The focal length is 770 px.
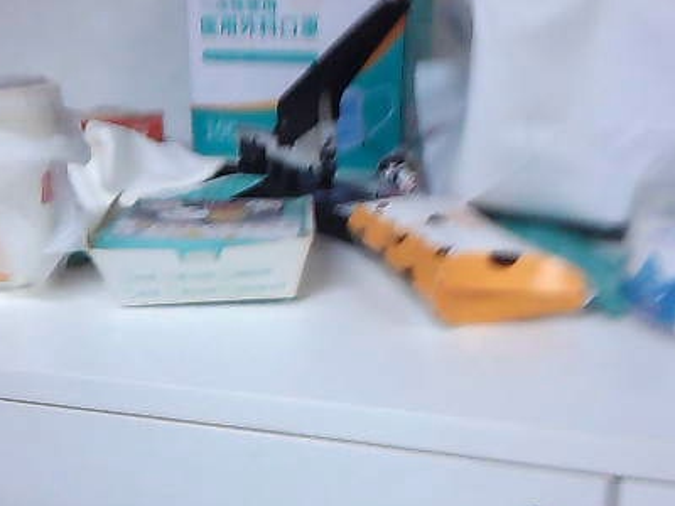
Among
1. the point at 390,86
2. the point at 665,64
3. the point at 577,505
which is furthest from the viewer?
the point at 390,86

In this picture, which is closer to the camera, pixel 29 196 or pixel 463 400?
pixel 463 400

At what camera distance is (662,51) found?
1.664 ft

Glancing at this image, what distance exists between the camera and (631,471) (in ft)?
1.09

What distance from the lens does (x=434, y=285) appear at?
426mm

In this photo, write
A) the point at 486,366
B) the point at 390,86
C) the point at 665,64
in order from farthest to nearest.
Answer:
1. the point at 390,86
2. the point at 665,64
3. the point at 486,366

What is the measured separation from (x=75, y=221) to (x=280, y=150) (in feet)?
0.87

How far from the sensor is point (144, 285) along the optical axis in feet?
1.44

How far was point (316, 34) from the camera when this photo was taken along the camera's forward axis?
77.6 cm

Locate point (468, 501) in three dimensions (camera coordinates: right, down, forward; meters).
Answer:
(0.059, 0.112, 0.353)

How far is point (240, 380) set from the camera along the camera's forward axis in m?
0.38

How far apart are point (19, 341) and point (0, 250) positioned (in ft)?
0.20

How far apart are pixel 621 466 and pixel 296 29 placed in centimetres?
57.1

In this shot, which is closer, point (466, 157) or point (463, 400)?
point (463, 400)

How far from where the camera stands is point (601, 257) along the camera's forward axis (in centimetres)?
49.8

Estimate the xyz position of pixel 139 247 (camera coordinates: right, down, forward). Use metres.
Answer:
(-0.113, -0.003, 0.432)

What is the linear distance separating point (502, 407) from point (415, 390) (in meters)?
0.04

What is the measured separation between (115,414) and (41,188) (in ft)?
0.45

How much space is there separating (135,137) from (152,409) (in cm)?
40.1

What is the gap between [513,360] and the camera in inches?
15.76

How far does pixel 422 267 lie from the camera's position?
1.443 feet

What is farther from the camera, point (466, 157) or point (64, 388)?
point (466, 157)

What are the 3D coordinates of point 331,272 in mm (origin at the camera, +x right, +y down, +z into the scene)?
(-4, 13, 517)
